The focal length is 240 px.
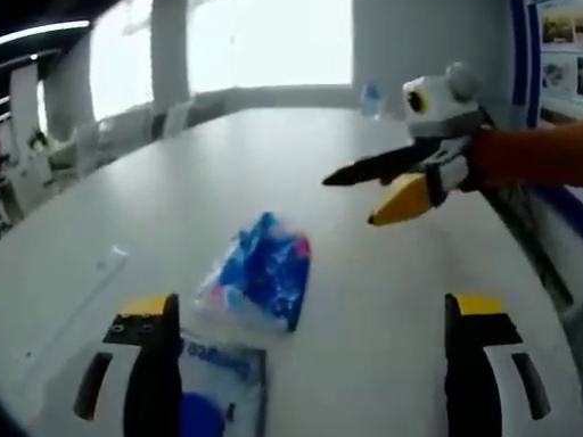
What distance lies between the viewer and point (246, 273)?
0.722 feet

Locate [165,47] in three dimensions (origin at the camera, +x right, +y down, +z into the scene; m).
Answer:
(-1.560, -1.958, 2.041)

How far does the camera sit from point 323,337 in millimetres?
196

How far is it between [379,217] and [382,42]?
2136 mm

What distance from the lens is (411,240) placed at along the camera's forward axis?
29.9cm

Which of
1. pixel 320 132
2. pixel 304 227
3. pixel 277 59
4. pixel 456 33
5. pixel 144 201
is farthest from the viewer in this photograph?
pixel 277 59

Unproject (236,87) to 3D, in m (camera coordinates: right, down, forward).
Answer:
(-0.585, -1.312, 2.148)

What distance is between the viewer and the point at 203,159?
65.6 centimetres

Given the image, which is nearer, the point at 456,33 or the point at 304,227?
the point at 304,227

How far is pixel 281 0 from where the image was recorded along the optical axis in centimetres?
155.8

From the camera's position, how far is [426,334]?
0.590 ft

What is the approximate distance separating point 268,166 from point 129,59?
3438mm

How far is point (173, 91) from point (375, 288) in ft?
9.790

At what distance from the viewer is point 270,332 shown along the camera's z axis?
203 millimetres

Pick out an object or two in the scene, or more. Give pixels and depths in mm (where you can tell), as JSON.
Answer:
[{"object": "orange sleeve", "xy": [563, 150]}, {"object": "white table", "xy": [392, 270], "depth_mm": 258}]

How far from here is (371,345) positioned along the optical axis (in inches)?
7.19

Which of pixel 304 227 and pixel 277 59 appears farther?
pixel 277 59

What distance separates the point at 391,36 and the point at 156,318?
7.403ft
